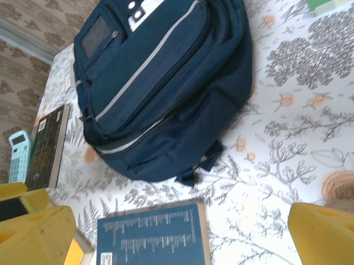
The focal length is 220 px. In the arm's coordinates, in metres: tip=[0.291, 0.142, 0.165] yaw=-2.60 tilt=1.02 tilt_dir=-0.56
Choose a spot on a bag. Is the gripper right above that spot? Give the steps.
Bag: pixel (160, 83)
Going straight down, the gripper lands at: (276, 220)
Offset right in the image: about -0.090 m
Offset up in the image: about 0.164 m
Image right, in the arm's axes = (cos(yaw), sin(yaw)) = (cos(-2.60), sin(-2.60)) = (-0.857, -0.516)
Image up, in the arm's axes = (-sin(yaw), cos(yaw)) = (0.516, -0.857)
Move = offset right * image right + offset up * image up = -0.090 * (-0.857, -0.516) + 0.164 * (0.516, -0.857) = (0.162, -0.094) m
Target = tip + move = (0.291, 0.142) + (0.162, -0.094) = (0.453, 0.048) m
Length of the move = sqrt(0.162^2 + (-0.094)^2) = 0.187 m
Lined up (within 0.02 m)? 0.187 >= 0.02, so no
